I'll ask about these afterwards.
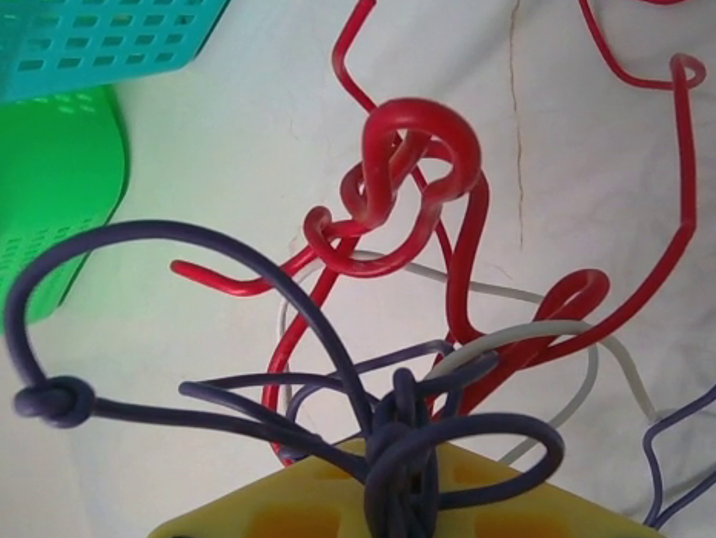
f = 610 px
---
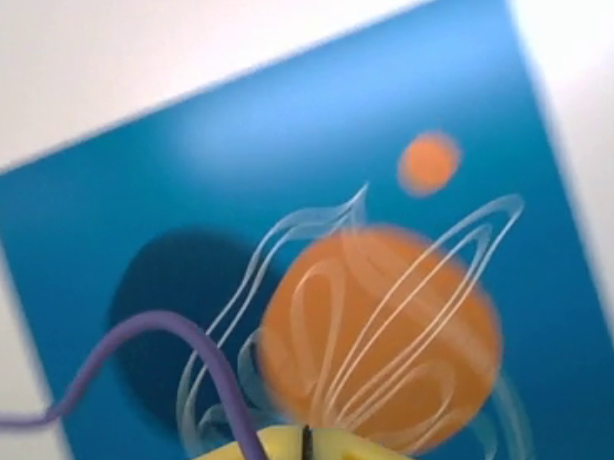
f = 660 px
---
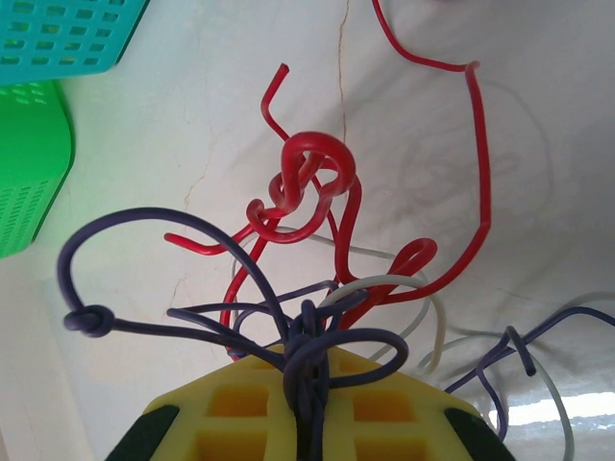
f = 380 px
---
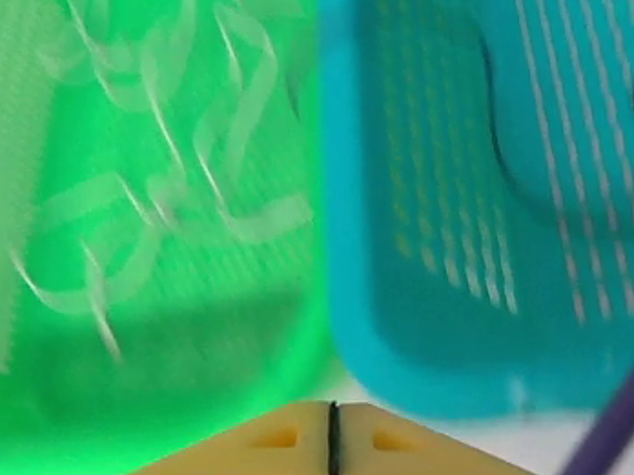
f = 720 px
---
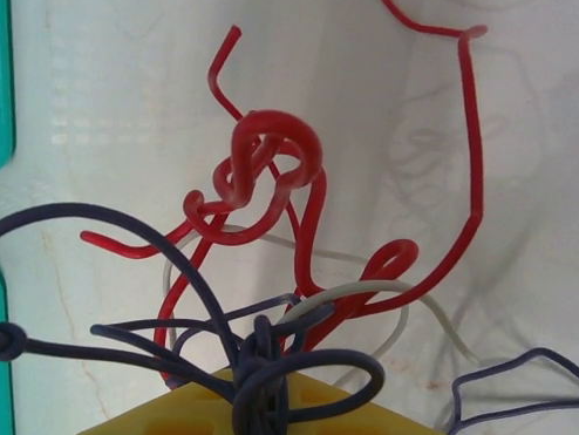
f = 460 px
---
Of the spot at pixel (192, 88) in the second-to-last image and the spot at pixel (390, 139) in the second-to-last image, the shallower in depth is the spot at pixel (390, 139) in the second-to-last image.
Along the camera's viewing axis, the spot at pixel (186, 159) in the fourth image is 37.6 cm out.
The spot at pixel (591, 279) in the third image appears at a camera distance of 9.9 cm.
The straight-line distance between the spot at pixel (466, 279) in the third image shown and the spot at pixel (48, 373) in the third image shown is 46.8 cm.
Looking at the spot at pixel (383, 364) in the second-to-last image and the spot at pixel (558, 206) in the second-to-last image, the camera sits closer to the spot at pixel (383, 364) in the second-to-last image.
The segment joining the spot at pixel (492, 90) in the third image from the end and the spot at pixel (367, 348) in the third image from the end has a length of 10.0 cm.
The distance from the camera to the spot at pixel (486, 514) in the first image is 7.0 cm.
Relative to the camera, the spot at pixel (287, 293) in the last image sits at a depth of 16.7 cm.
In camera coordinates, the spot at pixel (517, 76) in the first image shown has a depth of 15.9 cm.
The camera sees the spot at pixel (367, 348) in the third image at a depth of 14.9 cm.
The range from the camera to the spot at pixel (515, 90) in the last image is 12.0 cm.
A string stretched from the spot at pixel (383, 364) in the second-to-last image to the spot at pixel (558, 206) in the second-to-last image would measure 13.0 cm.
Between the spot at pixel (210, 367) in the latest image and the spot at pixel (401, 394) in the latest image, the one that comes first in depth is the spot at pixel (401, 394) in the latest image.
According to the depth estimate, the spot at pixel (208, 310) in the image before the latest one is 33.6 cm from the camera.
